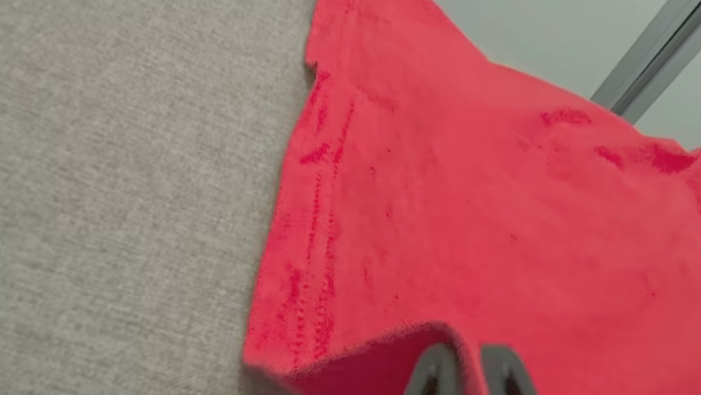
> What is the depth value of the spot at pixel (182, 231) (centimetres)?
17.2 cm
> Find the distance between the spot at pixel (251, 149) and the spot at pixel (130, 312). I need it in centimetres.
6.8 cm
> camera to the spot at pixel (410, 296) distance pls
I need it in centimetres.
17.7 cm
> Does the gap between the lens and the spot at pixel (633, 187) exceed 20 cm? Reply YES or NO.
YES
> I'm checking: the spot at pixel (251, 149) further than 40 cm from the camera? Reply YES or NO.
NO
> Can you tell how far the spot at pixel (130, 312) is from the camera (centimetres)?
15.1 cm
> How far from the camera would you say the spot at pixel (654, 259) is (centimetres)?
23.6 cm
> How far back from the lens is the spot at pixel (281, 354) (centimetres)?
15.4 cm
